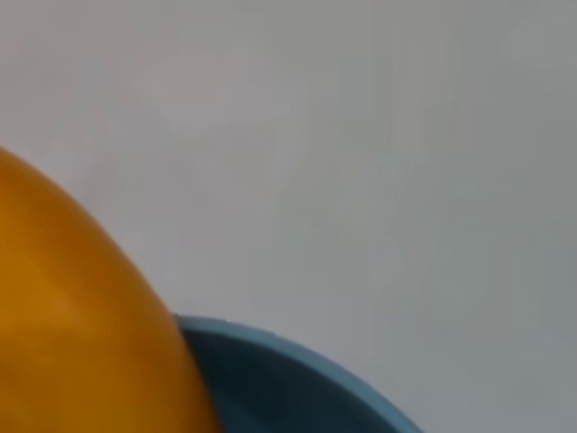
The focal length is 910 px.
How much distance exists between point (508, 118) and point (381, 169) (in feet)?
0.130

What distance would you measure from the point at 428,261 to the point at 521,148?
0.144 ft

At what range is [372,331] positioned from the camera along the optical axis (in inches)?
9.70

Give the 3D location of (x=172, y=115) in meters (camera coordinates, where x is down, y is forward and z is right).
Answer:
(-0.032, 0.287, -0.036)

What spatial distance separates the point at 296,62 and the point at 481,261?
8.7 cm

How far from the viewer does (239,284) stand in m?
0.258

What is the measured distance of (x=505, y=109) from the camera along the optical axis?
269 mm

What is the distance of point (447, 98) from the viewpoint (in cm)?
27.3

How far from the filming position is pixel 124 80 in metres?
0.296

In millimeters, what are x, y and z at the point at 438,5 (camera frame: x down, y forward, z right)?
(-66, 288, 47)

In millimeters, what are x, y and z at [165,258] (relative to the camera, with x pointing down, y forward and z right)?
(12, 266, -36)

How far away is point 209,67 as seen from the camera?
0.292 metres

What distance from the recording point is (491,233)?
0.832 feet

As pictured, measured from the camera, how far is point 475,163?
263mm

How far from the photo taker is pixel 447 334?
243mm

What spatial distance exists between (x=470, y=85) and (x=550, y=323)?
77mm

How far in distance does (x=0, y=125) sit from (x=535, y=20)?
171mm

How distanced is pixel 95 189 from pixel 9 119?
0.138ft
